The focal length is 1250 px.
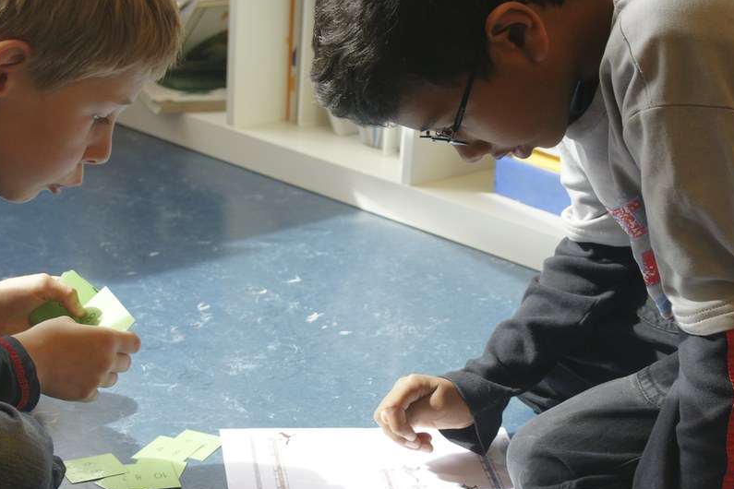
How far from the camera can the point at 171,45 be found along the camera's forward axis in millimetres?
1046

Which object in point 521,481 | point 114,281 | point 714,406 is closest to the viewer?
point 714,406

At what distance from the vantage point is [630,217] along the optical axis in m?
1.04

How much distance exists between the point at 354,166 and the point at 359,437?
2.54 ft

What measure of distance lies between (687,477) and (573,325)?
30 cm

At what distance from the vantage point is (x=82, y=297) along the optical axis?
1.25 m

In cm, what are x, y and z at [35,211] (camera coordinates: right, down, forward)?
(-49, -5, 182)

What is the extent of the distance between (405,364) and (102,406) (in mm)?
351

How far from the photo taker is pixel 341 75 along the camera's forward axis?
1.01 m

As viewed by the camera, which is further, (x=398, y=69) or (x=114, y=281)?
(x=114, y=281)

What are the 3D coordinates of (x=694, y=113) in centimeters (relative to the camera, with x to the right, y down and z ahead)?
(24, -9, 91)

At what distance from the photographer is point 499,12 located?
3.21ft

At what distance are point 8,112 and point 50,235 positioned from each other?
762 mm

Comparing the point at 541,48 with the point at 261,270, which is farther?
the point at 261,270

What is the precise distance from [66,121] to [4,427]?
0.82 feet

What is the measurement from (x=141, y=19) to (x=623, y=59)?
38cm

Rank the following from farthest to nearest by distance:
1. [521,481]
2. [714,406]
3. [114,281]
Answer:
[114,281] > [521,481] > [714,406]

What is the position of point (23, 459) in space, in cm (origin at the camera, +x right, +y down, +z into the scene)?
(-27, 17, 96)

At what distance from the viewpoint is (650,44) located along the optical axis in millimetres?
922

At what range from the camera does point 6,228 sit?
1.74 meters

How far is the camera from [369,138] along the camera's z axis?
6.84 ft

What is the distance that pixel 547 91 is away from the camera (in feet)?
3.38
